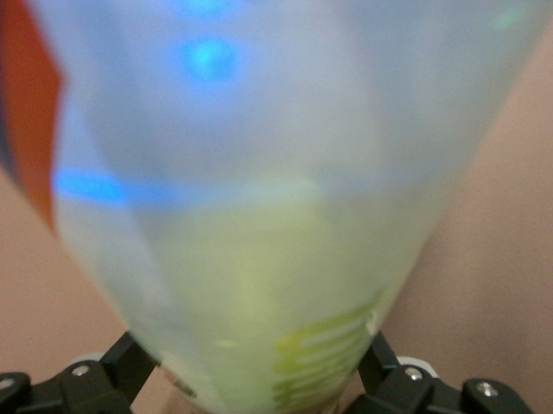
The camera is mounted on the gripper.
The ball at (250, 284) and the spot at (506, 191) are 9.2 in apart.
The vector from the can at (276, 129) to the spot at (232, 185) has a length of 1.8 in.
The camera is separated from the spot at (330, 93) by 8.9 in.
Measured point to point, the spot at (354, 75) and the spot at (315, 78) are 1.2 in apart.
The straight-line distance between the spot at (515, 127) and the spot at (330, 93) is 9.5 in.
The z-distance from the camera to the can at (276, 129) is 8.5 in.
The ball at (250, 284) has a depth from the camera of 7.8 in.
